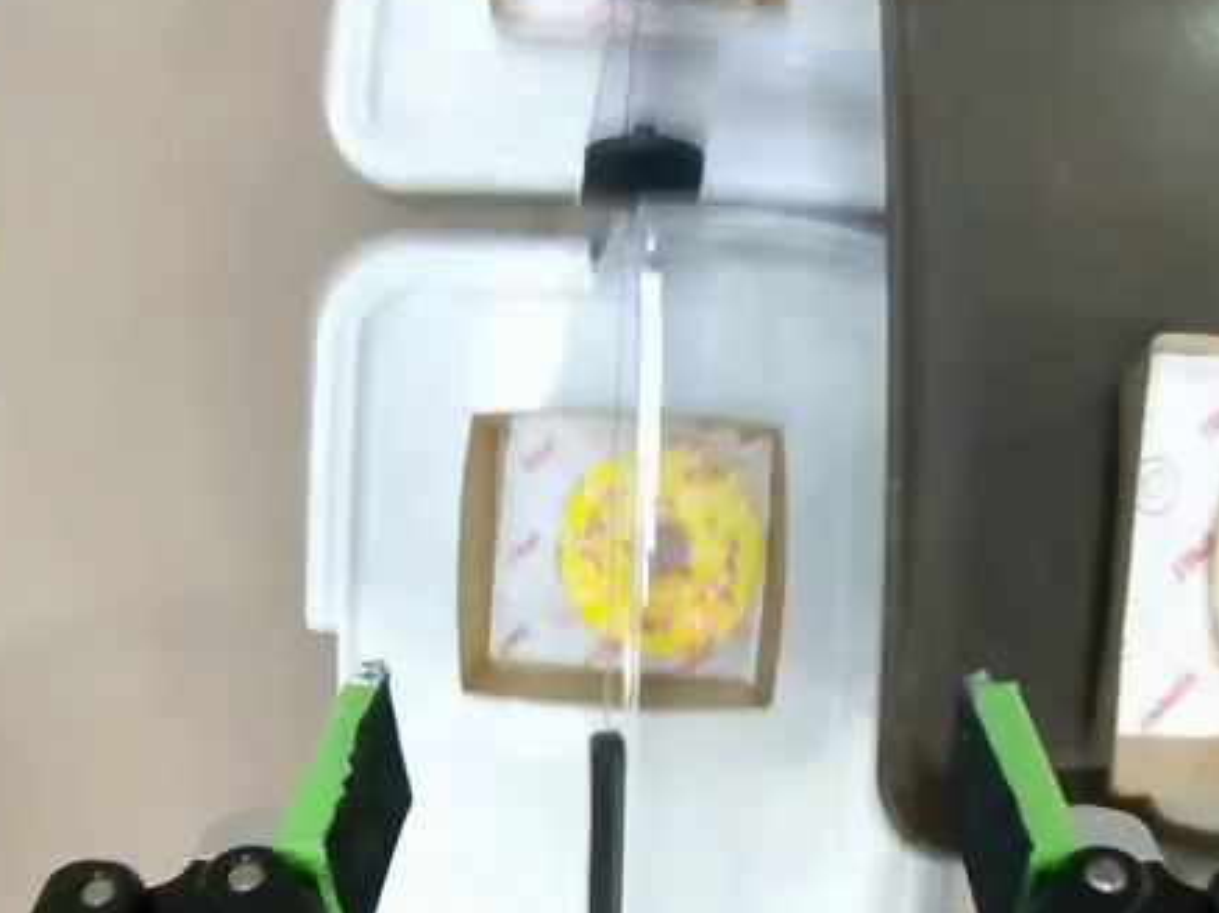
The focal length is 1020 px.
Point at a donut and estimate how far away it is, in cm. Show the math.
Position in the image: (705, 546)
Edges: (558, 552), (761, 552)
Size in pixels = 761 - 558 = 203 px
Actual size ≈ 9.2 cm
Distance = focal length × actual size / size in pixels = 1020 × 9.2 / 203 = 46.2 cm
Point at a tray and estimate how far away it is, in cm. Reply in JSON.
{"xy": [1181, 45], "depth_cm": 30.0}
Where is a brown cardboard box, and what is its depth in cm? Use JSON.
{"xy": [482, 677], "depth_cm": 46.3}
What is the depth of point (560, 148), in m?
0.47
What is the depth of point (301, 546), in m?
0.48
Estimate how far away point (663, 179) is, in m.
0.44
